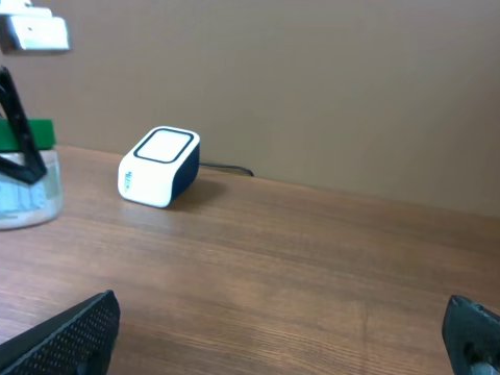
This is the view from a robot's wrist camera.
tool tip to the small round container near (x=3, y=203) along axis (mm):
141
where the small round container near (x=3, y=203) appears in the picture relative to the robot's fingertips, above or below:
above
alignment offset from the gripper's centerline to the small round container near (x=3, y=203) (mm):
left by 201 / down by 40
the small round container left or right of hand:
left
